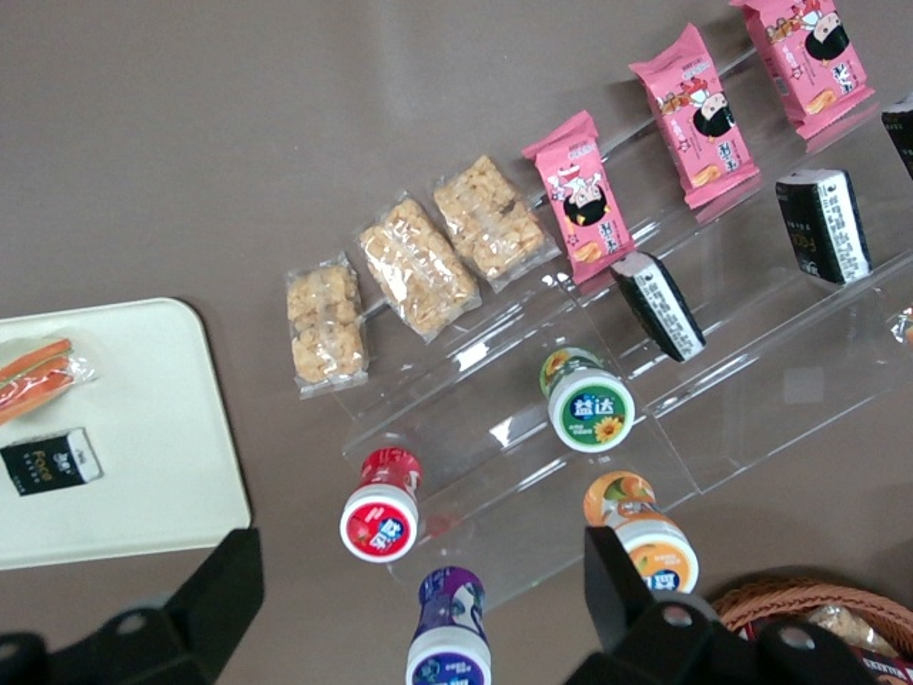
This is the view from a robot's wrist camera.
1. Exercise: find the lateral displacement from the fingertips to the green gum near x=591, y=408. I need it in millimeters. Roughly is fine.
96 to the right
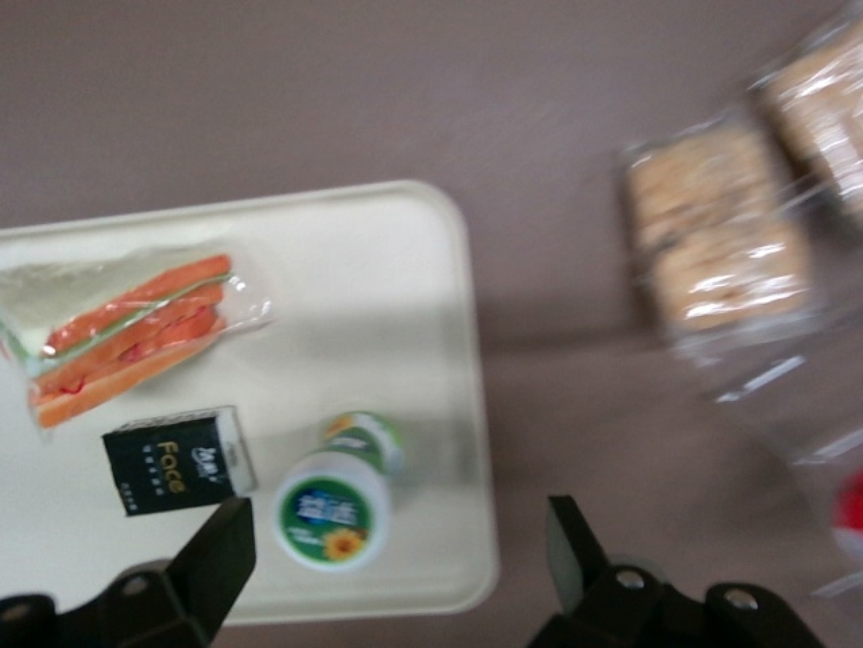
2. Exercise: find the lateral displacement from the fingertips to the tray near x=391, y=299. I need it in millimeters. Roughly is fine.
18 to the left
